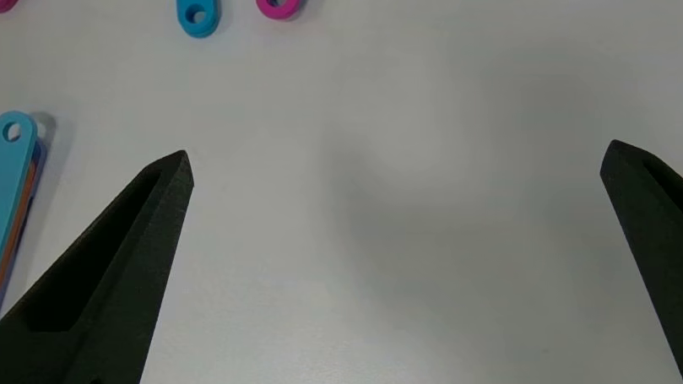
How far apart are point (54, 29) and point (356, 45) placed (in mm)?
151

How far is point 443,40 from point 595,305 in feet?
0.42

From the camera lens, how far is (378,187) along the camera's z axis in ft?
0.77

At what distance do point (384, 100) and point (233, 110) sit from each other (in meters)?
0.07

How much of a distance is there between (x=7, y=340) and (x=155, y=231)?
0.03m

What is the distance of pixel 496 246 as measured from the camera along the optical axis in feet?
0.74

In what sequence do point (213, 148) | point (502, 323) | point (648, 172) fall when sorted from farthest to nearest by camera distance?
1. point (213, 148)
2. point (502, 323)
3. point (648, 172)

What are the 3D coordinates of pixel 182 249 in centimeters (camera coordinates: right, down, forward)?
(-7.0, 2.5, 24.4)

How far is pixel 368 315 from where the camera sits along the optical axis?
22.7 cm

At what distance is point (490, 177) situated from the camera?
22.9 centimetres

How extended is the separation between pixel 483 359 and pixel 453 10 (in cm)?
15.0

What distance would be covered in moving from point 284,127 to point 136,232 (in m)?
0.15

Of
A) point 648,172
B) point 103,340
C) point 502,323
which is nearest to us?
point 103,340

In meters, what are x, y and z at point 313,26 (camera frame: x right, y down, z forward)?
(-0.013, -0.076, 0.252)

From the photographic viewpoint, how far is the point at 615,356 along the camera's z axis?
210 mm

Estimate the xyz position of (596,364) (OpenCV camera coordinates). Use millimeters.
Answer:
(99, 67, 211)

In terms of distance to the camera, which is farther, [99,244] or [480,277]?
[480,277]

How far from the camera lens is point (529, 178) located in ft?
0.74

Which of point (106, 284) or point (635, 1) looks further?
point (635, 1)

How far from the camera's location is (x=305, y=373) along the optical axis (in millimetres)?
227

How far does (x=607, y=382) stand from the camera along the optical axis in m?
0.21

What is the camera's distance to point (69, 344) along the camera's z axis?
0.08 m
